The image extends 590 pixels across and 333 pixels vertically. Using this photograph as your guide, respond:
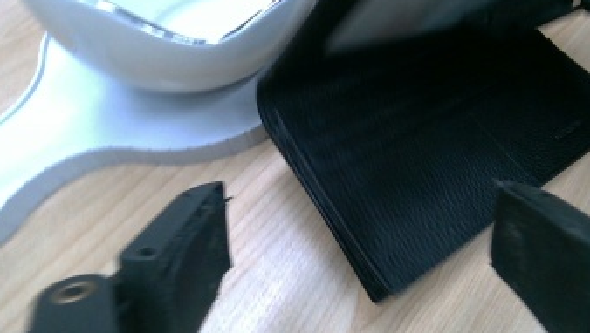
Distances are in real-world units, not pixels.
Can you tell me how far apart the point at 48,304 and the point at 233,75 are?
0.137 meters

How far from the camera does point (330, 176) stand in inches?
6.80

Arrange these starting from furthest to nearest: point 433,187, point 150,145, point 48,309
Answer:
point 150,145 > point 433,187 > point 48,309

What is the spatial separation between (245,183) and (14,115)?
129 millimetres

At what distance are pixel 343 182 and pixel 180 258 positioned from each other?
0.110m

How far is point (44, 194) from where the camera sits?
7.80 inches

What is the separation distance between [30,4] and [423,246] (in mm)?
185

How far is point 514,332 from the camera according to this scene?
15.8cm

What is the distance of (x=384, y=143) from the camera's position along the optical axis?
0.182 metres

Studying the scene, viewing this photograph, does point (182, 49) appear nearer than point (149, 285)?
No

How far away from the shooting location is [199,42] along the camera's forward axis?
0.153m

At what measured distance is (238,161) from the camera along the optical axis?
206 millimetres

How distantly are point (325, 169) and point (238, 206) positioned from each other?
5.1 cm

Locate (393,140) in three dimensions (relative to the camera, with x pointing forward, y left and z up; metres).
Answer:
(0.184, -0.048, 0.013)

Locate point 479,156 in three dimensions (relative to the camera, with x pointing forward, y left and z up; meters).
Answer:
(0.186, -0.093, 0.005)

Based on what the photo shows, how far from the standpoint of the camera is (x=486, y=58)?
211mm

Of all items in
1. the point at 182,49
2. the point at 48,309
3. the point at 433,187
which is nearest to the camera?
the point at 48,309

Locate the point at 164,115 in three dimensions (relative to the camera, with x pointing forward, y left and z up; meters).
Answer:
(0.208, 0.069, 0.027)

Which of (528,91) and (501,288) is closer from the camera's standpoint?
(501,288)

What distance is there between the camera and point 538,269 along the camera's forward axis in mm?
77

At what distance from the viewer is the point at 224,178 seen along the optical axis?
0.662 ft

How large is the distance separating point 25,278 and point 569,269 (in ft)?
0.698

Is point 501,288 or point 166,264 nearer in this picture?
point 166,264
